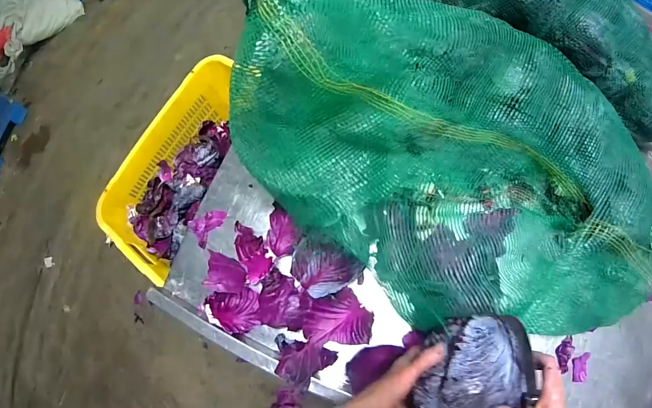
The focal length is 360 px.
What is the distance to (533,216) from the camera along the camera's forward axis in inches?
18.77

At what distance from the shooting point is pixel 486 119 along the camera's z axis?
1.501 ft

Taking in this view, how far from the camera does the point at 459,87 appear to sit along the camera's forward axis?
0.43 metres

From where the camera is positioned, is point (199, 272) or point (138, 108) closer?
point (199, 272)

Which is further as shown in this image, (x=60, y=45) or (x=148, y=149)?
(x=60, y=45)

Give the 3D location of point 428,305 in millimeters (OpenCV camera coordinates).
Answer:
(131, 131, 429)

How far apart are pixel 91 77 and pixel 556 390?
8.335ft

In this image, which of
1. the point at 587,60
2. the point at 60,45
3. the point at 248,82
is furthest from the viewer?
the point at 60,45

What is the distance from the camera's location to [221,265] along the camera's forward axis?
0.49 m

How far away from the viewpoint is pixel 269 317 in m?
0.48

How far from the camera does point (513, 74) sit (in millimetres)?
430

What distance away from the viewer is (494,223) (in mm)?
479

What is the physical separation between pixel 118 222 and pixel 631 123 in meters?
1.25

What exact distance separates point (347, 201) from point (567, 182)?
330 mm

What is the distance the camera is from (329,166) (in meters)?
0.43

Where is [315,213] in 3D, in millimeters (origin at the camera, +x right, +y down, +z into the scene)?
(-13, 11, 444)

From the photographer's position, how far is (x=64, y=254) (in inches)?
58.68

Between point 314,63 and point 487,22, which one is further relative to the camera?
point 487,22

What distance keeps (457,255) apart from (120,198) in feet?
2.90

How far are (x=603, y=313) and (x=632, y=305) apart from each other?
6.9cm

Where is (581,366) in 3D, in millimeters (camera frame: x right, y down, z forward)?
(397, 254, 402)

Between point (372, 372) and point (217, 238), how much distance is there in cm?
31.3

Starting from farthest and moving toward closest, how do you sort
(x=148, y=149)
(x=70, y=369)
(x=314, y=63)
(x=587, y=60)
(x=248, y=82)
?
1. (x=70, y=369)
2. (x=148, y=149)
3. (x=587, y=60)
4. (x=248, y=82)
5. (x=314, y=63)
